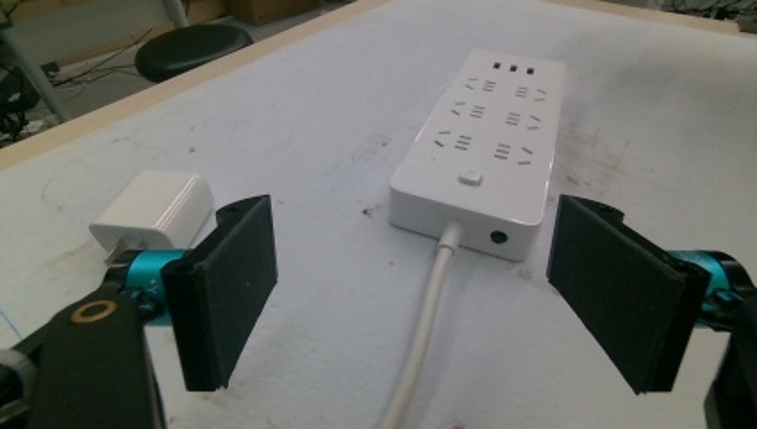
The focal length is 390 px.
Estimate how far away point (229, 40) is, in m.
1.081
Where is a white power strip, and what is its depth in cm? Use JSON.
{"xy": [482, 151], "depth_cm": 24.4}
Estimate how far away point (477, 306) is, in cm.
19.9
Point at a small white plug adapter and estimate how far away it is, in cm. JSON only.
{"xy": [154, 210], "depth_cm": 21.3}
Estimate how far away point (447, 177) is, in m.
0.226
